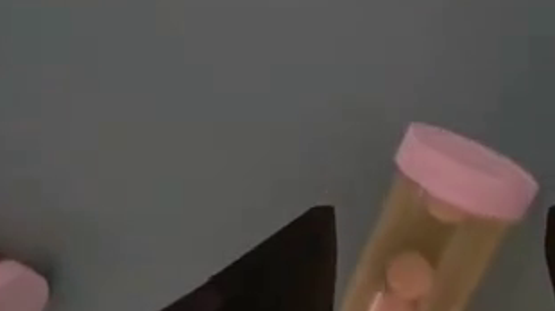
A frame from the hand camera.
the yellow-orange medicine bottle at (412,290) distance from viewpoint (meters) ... 0.112
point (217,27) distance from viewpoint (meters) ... 0.140
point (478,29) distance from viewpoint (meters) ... 0.119
